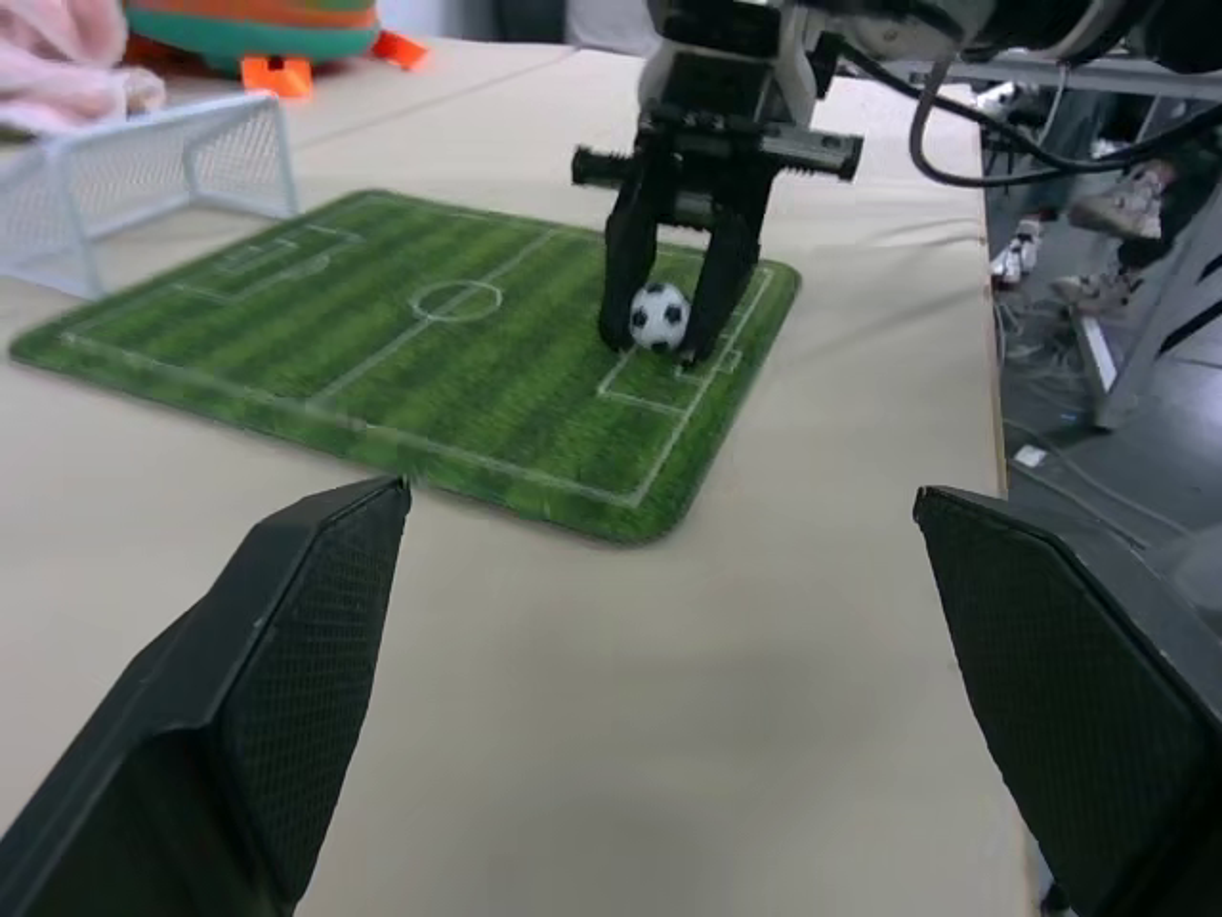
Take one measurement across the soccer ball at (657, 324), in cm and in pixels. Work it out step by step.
Physical size: about 2.3 cm
Endpoints: (652, 351), (665, 285)
Size in pixels = sqrt((665 - 652)^2 + (351 - 285)^2) = 67 px
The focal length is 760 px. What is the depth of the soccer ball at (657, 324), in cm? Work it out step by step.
Depth = focal length * physical size / size in pixels = 760 * 2.3 / 67 = 26.1 cm
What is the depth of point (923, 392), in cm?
24.6
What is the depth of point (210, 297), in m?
0.278
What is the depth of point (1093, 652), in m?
0.066
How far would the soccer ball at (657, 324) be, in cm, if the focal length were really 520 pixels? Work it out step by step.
Depth = focal length * physical size / size in pixels = 520 * 2.3 / 67 = 17.9 cm
